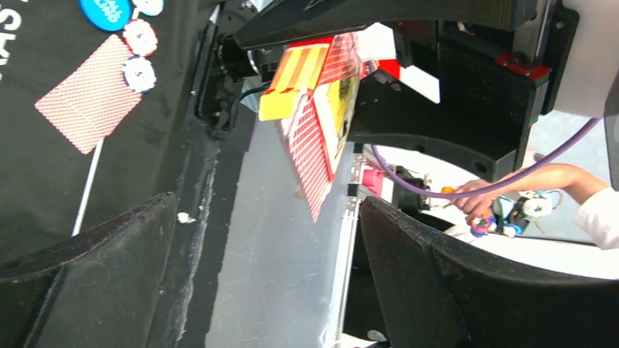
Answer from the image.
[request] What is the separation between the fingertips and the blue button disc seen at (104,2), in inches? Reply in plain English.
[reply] The distance from the fingertips to the blue button disc seen at (104,2) is 12.1in.
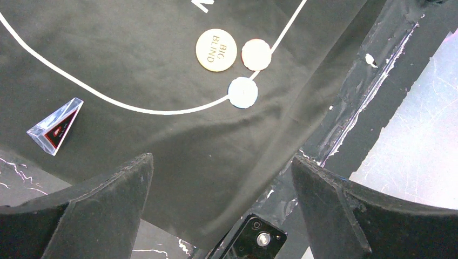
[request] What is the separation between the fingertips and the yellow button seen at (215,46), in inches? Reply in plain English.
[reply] The distance from the fingertips to the yellow button seen at (215,46) is 7.2in.
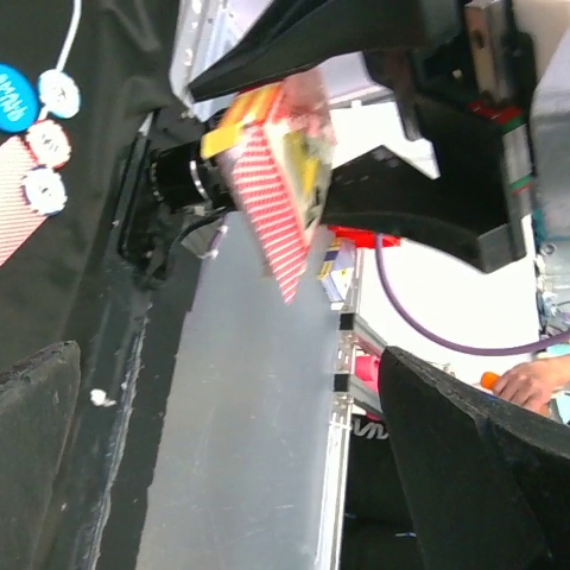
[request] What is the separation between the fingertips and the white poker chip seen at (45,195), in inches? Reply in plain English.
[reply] The distance from the fingertips to the white poker chip seen at (45,195) is 12.6in.
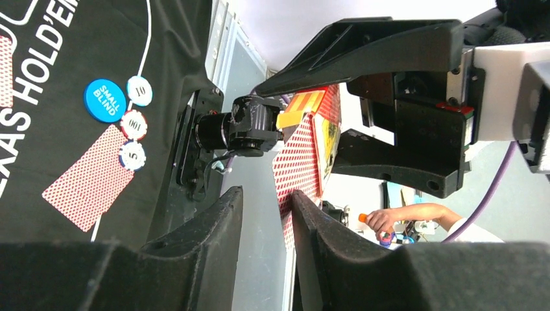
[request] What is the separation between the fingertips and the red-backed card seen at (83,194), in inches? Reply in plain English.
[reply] The distance from the fingertips to the red-backed card seen at (83,194) is 10.0in.
